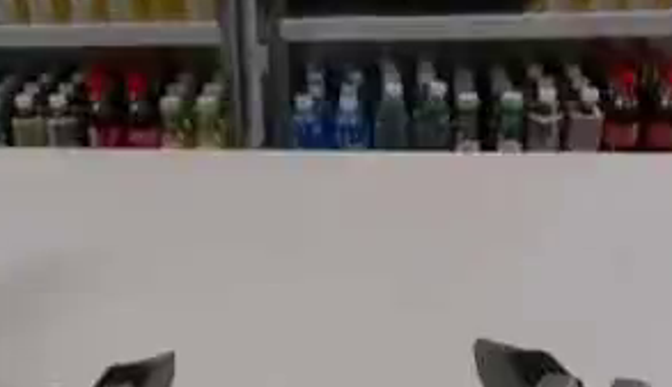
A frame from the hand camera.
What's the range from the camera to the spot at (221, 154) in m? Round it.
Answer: 0.7
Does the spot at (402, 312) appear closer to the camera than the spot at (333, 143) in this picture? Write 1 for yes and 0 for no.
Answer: 1
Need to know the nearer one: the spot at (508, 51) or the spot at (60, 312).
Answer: spot at (60, 312)
